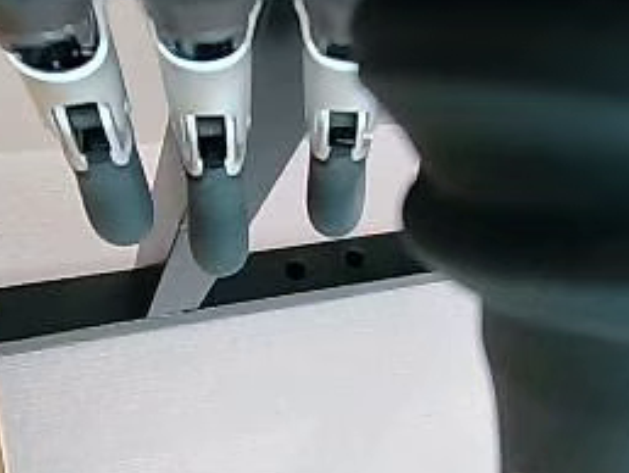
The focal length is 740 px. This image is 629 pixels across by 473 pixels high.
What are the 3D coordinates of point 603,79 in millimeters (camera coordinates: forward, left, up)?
(46, -16, 9)

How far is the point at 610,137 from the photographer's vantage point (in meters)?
0.048

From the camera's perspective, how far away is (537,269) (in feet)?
0.172

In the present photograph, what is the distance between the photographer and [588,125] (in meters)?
0.048

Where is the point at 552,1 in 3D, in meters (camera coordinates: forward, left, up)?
(0.047, -0.014, 0.013)

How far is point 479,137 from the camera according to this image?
0.053m

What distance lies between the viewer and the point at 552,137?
0.049 meters

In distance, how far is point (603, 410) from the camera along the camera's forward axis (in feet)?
0.173

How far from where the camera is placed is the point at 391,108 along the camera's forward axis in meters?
0.058

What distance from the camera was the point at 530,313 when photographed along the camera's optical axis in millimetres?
54

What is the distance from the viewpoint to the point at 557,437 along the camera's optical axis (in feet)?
0.181
